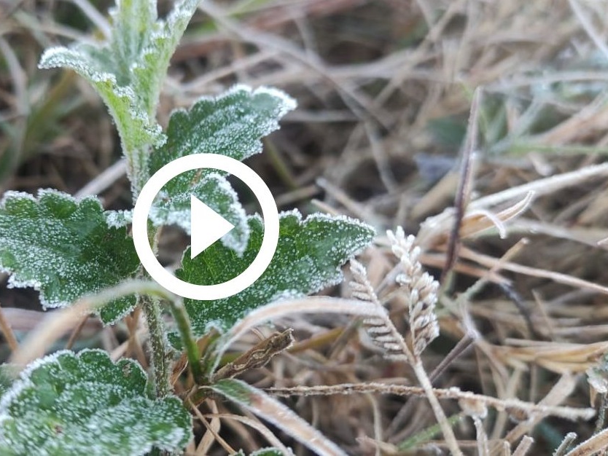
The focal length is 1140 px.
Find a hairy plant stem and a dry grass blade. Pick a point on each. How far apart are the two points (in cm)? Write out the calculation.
Hairy plant stem: at (157, 333), depth ≈ 19.4 cm
Dry grass blade: at (442, 394), depth ≈ 19.8 cm
Offset across the image ≈ 5.1 cm
Depth offset = 19.8 − 19.4 = 0.4 cm
Total distance = √(offset across the image² + depth offset²) = √(5.1² + 0.4²) = 5.1 cm
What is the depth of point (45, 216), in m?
0.189
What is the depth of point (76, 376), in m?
0.180
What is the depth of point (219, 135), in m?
0.194
